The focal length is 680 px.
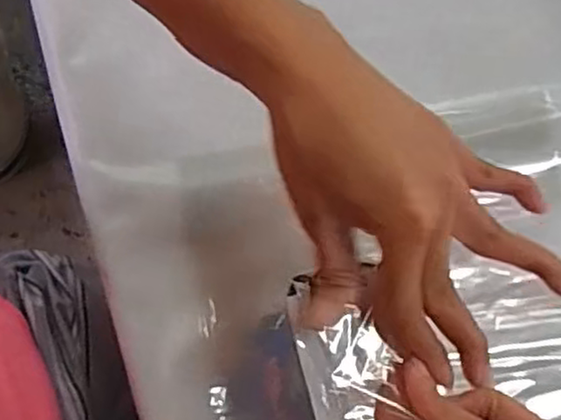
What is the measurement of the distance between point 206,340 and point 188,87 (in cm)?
17.4

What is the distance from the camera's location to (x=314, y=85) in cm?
27.5

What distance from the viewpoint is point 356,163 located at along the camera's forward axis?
0.899 feet

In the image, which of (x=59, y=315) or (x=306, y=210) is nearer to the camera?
(x=306, y=210)

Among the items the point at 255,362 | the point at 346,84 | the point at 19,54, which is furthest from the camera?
the point at 19,54

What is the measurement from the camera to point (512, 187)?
0.332 meters

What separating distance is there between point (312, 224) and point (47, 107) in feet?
3.918

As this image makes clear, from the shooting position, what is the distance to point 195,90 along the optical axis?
1.559 ft

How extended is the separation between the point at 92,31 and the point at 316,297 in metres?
0.300

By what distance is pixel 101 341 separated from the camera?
62.5 centimetres

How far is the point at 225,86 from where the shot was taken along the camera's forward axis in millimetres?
473

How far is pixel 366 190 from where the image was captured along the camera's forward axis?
0.276m

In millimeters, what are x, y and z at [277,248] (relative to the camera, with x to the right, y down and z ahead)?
(-3, 26, 450)

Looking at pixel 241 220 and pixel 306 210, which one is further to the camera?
pixel 241 220

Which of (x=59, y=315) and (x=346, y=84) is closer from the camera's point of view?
(x=346, y=84)

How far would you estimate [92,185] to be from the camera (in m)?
0.466

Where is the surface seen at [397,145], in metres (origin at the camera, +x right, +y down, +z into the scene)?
(0.044, -0.024, 0.272)

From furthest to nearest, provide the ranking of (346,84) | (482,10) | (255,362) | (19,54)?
(19,54) > (482,10) > (255,362) > (346,84)

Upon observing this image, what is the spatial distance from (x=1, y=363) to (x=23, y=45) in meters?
1.115

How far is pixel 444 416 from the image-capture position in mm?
283

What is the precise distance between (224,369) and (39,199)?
1.000 metres

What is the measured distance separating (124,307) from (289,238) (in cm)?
11.8

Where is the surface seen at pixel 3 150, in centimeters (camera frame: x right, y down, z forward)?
(-51.8, -11.3, 124.7)
